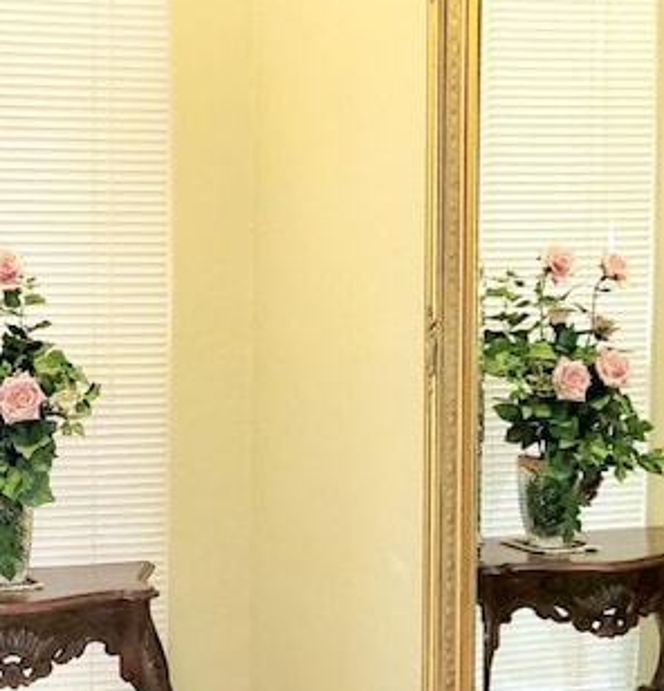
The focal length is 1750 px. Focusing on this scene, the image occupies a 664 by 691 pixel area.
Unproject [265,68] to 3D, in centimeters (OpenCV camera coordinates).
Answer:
(-15, -62, 393)

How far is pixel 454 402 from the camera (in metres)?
3.01

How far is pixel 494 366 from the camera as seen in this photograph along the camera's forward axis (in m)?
2.90

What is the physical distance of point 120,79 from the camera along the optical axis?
3.97 m

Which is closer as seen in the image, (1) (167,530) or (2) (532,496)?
(2) (532,496)

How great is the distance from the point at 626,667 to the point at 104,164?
75.4 inches

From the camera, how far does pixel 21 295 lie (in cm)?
353

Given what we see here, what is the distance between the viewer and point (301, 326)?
3.74 m

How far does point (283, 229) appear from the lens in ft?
12.6

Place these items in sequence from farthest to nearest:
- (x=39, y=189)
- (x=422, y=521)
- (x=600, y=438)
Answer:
(x=39, y=189)
(x=422, y=521)
(x=600, y=438)

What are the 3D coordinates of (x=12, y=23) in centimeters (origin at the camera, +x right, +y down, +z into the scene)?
(-71, -71, 389)

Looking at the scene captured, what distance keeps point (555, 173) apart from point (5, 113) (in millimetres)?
1596

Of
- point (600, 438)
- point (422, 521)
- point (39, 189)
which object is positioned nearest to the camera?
point (600, 438)

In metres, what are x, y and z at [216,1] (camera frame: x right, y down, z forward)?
(-0.26, -0.78, 3.98)

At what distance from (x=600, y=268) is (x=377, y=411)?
0.85 m

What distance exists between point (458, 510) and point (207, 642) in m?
1.22

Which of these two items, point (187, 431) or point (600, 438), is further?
point (187, 431)

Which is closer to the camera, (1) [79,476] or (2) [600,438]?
(2) [600,438]

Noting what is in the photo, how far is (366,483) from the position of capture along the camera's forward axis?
11.3ft

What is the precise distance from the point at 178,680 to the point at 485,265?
61.1 inches

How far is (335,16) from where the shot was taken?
356 cm

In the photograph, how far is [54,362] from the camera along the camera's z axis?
347 cm

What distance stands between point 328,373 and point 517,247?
0.87 metres
